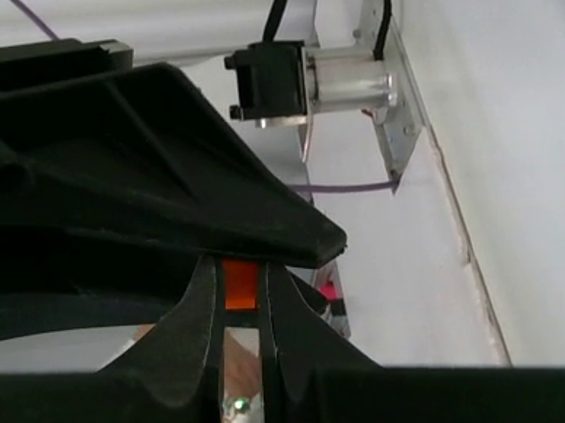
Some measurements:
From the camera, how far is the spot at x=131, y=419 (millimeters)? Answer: 43 mm
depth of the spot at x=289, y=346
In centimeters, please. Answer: 8.7 cm
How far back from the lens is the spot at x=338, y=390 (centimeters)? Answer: 4.0 cm
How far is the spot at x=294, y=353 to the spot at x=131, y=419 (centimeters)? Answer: 4.3 cm
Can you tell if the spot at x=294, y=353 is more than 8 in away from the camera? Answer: no
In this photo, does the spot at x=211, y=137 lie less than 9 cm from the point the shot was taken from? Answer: no
